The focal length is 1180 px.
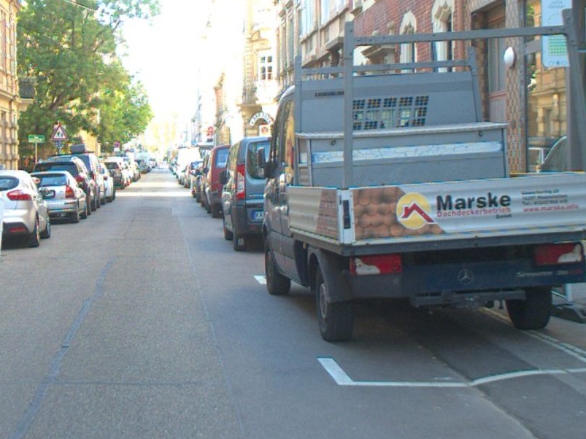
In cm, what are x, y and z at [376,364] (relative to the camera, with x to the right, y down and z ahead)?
(62, 104, 905)

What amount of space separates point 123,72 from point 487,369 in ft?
219

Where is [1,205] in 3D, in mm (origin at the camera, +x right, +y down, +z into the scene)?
(-4602, -205, 18306)

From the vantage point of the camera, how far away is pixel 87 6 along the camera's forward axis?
64955mm

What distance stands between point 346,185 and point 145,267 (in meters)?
6.15

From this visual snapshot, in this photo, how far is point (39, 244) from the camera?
21875 millimetres

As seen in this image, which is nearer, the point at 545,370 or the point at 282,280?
the point at 545,370

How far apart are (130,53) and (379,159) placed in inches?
2539

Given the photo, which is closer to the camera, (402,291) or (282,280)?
(402,291)

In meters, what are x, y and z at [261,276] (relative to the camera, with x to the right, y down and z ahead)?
(-0.42, 0.71, 15.51)

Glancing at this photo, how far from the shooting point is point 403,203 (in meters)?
9.07

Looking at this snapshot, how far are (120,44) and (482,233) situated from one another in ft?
223

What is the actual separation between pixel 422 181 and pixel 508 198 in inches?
26.0

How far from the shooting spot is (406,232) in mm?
9121

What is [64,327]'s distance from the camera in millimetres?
10400

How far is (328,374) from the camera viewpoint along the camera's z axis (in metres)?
8.54

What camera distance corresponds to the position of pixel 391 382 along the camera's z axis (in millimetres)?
8257

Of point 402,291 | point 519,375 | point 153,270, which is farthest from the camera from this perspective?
point 153,270

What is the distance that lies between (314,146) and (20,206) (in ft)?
39.3

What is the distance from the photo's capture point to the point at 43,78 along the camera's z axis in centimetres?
6452

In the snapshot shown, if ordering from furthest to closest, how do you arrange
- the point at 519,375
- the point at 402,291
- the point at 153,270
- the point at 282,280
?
the point at 153,270
the point at 282,280
the point at 402,291
the point at 519,375

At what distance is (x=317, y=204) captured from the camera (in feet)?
34.7

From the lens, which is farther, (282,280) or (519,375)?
(282,280)
